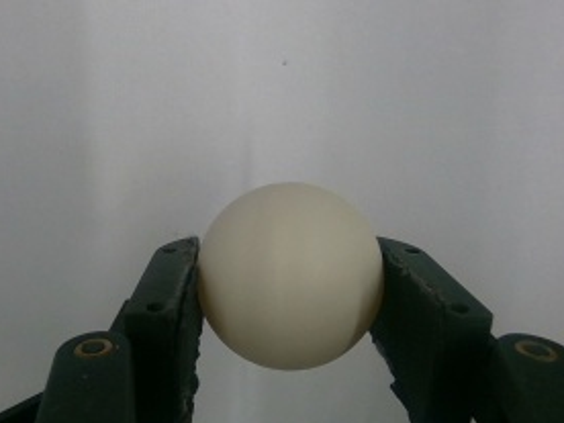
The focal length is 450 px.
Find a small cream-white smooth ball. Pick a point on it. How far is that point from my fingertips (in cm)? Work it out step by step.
Where the fingertips would meet: at (285, 274), depth ≈ 11.4 cm
Small cream-white smooth ball: at (291, 260), depth ≈ 7.4 cm
Forward = object depth − fingertip depth = 7.4 − 11.4 = -4.0 cm
Right of the fingertips ≈ -0.2 cm
Down from the fingertips ≈ -0.5 cm
Straight-line distance = √(forward² + right² + down²) = √((-4.0)² + (-0.2)² + (-0.5)²) = 4.0 cm
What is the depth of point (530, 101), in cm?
17.1
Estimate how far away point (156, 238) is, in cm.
16.8
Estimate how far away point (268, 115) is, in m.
0.16
